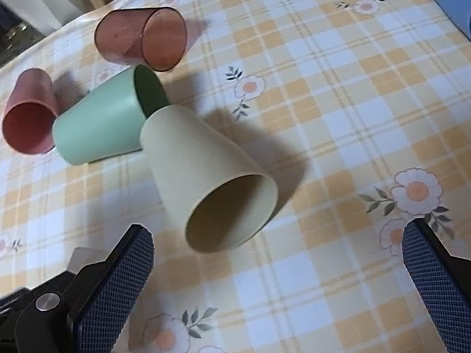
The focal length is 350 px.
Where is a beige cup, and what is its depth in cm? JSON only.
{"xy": [210, 186], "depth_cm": 19.5}
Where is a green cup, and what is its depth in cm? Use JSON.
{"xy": [103, 126], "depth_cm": 26.9}
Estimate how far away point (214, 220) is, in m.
0.247
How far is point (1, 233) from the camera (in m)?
0.291
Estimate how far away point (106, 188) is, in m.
0.296
